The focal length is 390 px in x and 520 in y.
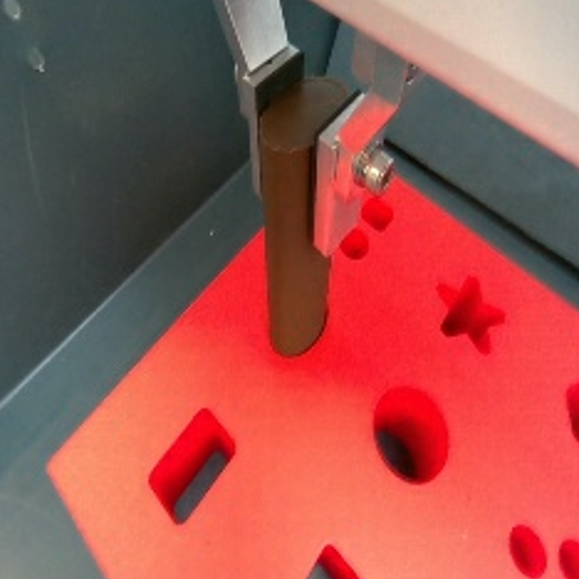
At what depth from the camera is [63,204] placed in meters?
0.22

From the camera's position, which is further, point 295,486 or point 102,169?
point 102,169

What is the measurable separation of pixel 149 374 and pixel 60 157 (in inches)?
4.36

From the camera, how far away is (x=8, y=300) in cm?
21.6

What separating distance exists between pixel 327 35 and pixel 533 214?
0.679 ft

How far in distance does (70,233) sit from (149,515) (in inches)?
5.56

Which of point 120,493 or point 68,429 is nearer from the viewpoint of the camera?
point 120,493

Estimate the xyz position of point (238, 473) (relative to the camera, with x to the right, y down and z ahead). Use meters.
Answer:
(-0.022, 0.061, 0.169)

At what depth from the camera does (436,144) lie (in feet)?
1.07

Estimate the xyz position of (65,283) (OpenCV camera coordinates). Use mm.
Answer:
(-140, -3, 237)

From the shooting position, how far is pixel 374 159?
0.11 meters

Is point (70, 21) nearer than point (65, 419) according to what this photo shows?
Yes

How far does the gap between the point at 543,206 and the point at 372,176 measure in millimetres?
249

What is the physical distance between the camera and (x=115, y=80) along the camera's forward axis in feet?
0.73

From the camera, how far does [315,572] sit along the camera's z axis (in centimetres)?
19.0

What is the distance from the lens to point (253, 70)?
0.12 meters

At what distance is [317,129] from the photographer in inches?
4.55

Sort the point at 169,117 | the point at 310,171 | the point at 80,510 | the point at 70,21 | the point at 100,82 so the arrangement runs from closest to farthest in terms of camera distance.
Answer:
1. the point at 310,171
2. the point at 80,510
3. the point at 70,21
4. the point at 100,82
5. the point at 169,117

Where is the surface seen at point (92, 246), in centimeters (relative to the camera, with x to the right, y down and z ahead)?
(-12.6, -2.1, 24.4)

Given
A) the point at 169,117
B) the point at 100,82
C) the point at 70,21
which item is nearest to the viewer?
the point at 70,21

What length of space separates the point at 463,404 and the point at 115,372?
0.20m

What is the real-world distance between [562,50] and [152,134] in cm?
23.8

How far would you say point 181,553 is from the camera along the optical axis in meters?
0.15
